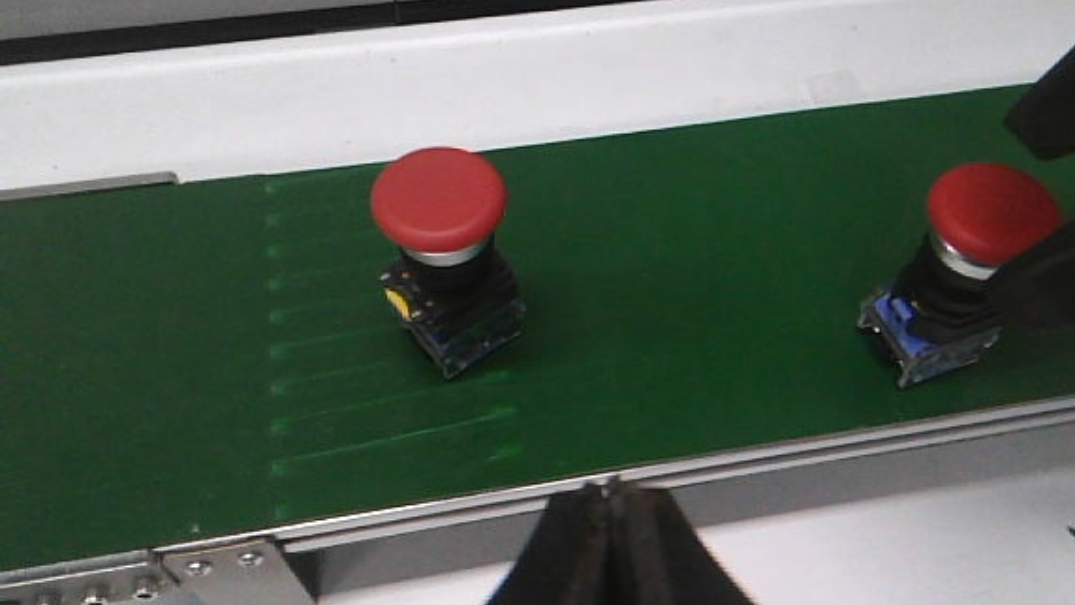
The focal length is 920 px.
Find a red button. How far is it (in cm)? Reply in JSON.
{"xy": [440, 198], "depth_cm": 25.6}
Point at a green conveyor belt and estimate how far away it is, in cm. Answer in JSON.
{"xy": [211, 372], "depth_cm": 31.3}
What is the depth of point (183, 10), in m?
0.487
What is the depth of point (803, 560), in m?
0.361
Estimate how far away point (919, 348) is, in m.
0.297
